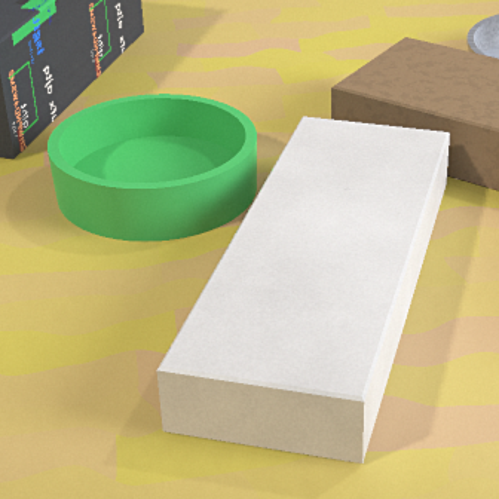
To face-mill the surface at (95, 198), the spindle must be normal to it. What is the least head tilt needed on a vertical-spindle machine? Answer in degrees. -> 88
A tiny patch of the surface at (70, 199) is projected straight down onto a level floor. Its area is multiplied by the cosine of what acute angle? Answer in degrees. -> 87
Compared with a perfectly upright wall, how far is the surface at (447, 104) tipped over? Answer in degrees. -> 90
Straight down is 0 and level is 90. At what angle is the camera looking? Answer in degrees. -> 57
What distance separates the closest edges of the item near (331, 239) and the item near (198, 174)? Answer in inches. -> 0.4
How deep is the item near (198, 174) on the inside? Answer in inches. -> 0.6
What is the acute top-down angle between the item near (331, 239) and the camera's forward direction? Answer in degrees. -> 18
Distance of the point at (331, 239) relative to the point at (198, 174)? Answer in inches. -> 3.2
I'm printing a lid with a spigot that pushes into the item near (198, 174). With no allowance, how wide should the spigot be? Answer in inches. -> 2.3
